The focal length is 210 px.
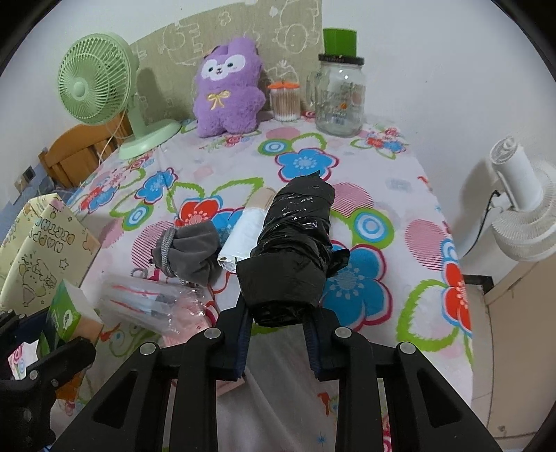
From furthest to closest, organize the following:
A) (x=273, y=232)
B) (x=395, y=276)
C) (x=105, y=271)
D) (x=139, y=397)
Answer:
1. (x=105, y=271)
2. (x=395, y=276)
3. (x=273, y=232)
4. (x=139, y=397)

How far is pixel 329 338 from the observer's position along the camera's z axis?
7.7cm

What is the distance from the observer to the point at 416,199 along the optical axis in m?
0.213

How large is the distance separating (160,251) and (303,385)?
5.62 inches

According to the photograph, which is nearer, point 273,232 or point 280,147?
point 273,232

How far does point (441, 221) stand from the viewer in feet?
0.623

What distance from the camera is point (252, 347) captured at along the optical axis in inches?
5.29

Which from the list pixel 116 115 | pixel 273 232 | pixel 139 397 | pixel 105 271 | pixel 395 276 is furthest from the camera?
pixel 116 115

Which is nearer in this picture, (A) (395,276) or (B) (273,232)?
(B) (273,232)

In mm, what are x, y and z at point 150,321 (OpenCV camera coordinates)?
(-91, 60, 127)

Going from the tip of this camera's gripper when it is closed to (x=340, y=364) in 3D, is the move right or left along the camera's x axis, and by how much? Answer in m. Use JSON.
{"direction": "right", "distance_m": 0.022}

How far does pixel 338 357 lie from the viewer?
0.068 meters

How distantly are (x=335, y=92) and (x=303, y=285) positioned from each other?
0.994 feet

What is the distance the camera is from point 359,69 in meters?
0.225

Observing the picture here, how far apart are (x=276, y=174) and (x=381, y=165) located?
14.7 centimetres

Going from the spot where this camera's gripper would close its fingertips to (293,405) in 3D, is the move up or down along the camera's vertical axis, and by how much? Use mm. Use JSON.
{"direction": "down", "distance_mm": 71}

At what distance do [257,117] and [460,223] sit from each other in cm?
70.9

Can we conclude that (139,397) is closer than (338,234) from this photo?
Yes

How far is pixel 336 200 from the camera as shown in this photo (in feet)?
0.717

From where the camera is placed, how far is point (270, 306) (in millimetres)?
91

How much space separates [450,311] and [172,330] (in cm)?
22.3

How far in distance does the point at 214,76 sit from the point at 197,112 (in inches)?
3.04

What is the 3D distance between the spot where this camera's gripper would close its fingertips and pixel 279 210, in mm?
54

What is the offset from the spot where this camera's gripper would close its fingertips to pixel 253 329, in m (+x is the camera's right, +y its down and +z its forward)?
(-0.018, 0.029, 0.014)

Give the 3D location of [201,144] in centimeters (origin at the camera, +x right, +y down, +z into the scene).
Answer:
(-13.6, -16.9, 34.4)

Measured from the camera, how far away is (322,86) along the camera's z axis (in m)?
0.265

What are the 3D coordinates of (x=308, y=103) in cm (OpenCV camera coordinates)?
(6.4, -27.0, 36.4)
